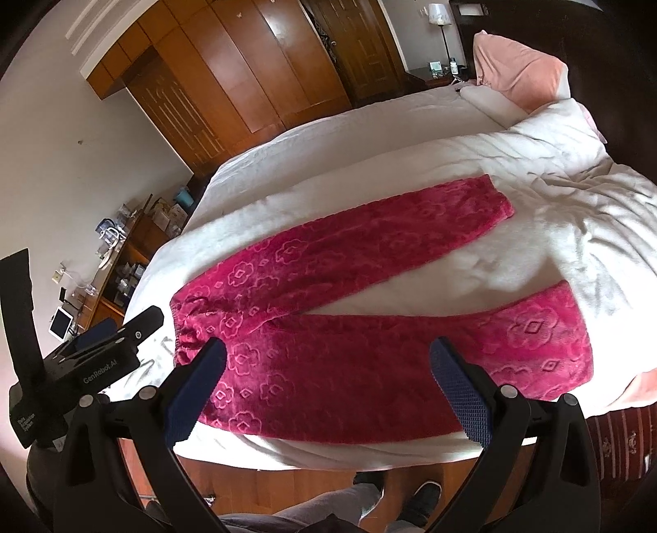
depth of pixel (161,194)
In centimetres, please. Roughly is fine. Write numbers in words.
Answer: two hundred sixty-three centimetres
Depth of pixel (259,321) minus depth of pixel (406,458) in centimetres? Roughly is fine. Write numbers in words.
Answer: twenty-one centimetres
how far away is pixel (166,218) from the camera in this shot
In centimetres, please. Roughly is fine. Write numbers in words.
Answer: two hundred thirty-three centimetres
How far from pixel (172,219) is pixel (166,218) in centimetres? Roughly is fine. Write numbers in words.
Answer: eleven centimetres
